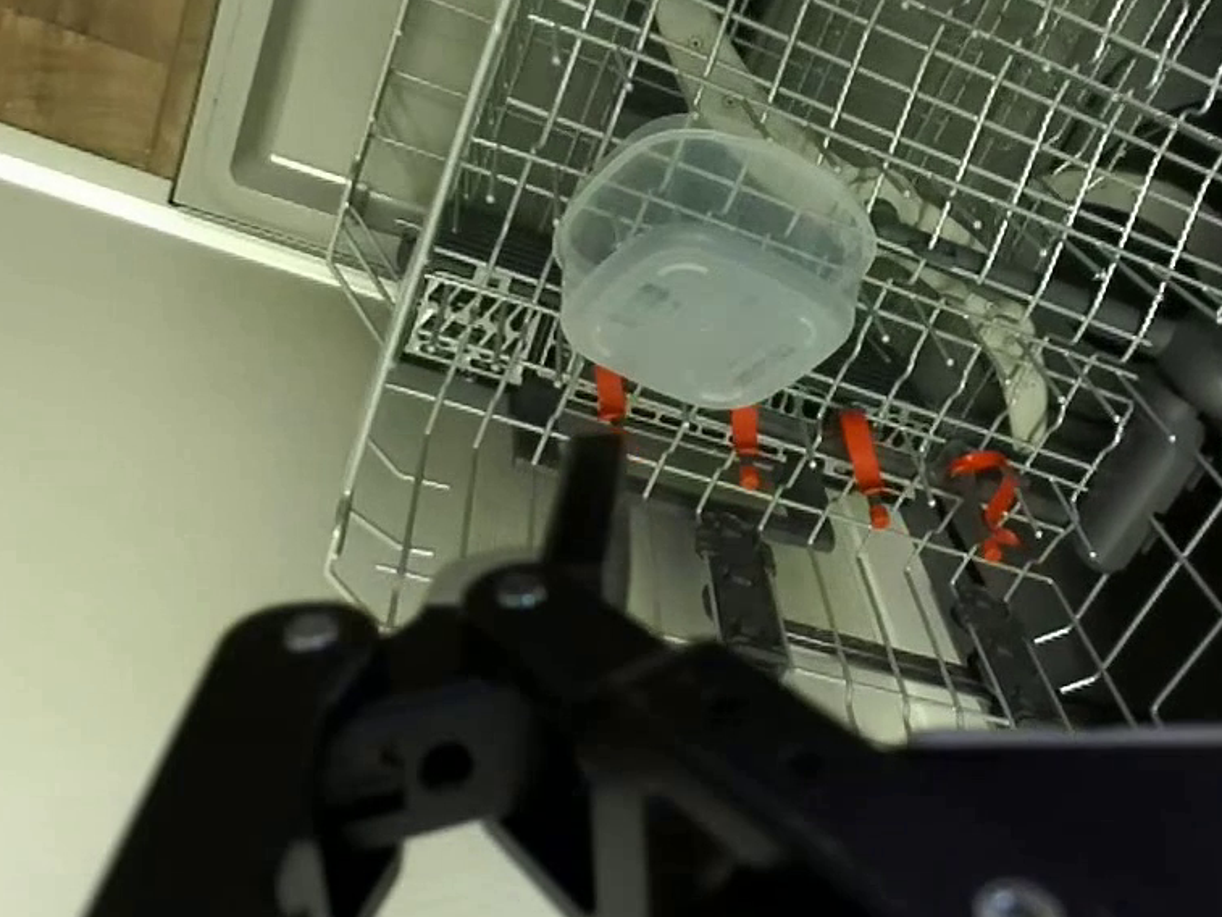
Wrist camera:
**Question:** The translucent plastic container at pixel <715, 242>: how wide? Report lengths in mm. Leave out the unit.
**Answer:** 180

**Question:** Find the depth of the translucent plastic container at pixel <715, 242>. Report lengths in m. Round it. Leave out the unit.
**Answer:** 0.60

